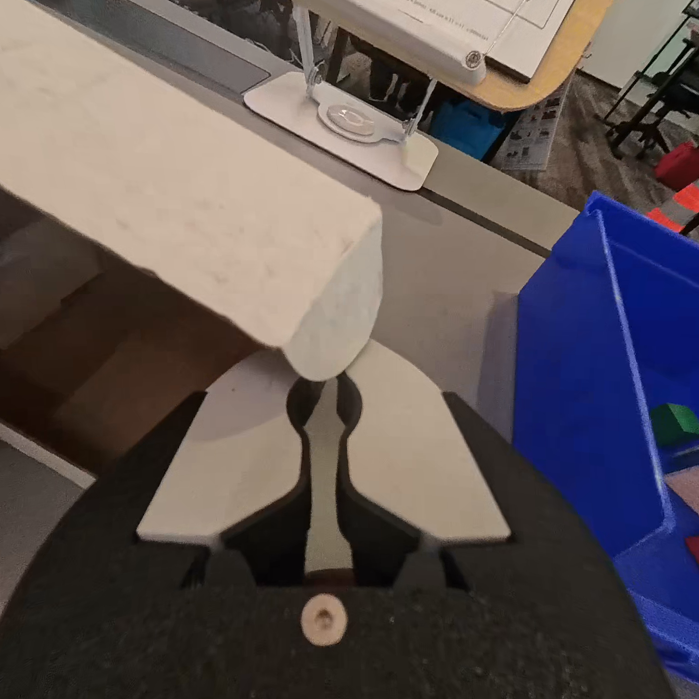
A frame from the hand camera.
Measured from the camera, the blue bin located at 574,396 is 21.9 cm away.
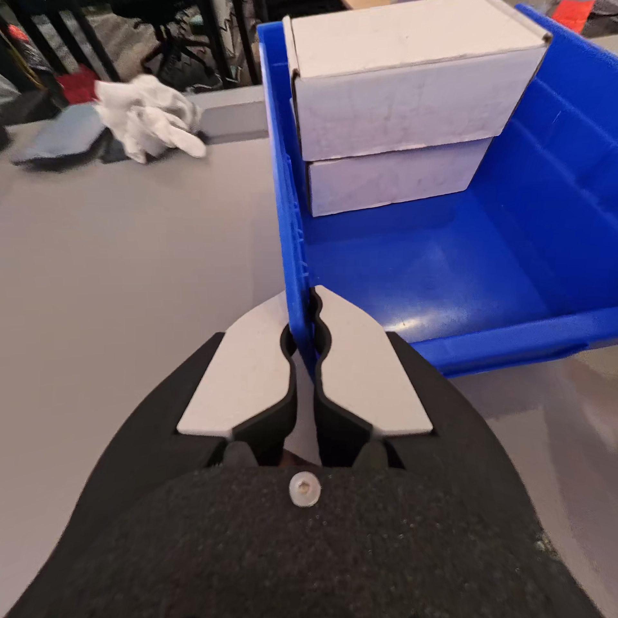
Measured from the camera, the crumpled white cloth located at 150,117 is 34.7 cm away.
